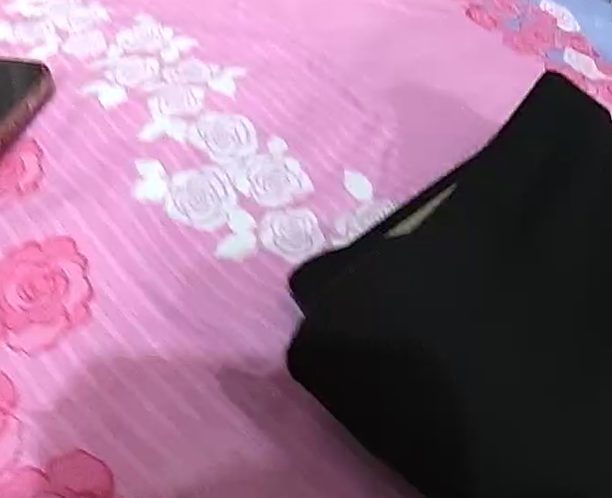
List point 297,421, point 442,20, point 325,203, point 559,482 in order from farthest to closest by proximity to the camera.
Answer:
1. point 442,20
2. point 325,203
3. point 297,421
4. point 559,482

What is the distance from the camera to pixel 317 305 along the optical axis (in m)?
0.132

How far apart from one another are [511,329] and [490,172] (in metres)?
0.062

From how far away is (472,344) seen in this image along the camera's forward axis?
133 mm

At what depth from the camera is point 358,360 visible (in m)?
0.126

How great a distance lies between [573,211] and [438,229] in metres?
0.050

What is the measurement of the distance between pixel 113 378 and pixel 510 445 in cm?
10.0

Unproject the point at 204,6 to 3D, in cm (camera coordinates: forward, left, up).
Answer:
(27.6, 5.6, 12.7)

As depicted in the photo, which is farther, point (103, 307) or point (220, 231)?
point (220, 231)

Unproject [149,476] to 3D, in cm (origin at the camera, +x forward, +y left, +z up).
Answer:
(12.3, 3.8, -5.1)

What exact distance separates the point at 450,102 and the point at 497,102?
30mm

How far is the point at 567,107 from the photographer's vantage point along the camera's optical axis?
0.630 feet

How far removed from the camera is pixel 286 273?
171 millimetres

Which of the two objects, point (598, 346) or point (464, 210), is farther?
point (464, 210)

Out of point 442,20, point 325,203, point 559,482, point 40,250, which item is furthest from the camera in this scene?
point 442,20

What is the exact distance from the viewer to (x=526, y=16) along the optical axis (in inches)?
14.23

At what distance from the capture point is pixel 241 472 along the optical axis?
0.128m

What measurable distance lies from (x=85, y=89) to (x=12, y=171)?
52 millimetres

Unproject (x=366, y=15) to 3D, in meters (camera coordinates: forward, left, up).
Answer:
(0.300, -0.029, 0.132)

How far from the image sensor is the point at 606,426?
5.03 inches

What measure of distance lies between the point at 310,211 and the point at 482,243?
59 millimetres

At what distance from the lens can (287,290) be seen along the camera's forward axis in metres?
0.167

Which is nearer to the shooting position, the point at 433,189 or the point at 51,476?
the point at 51,476
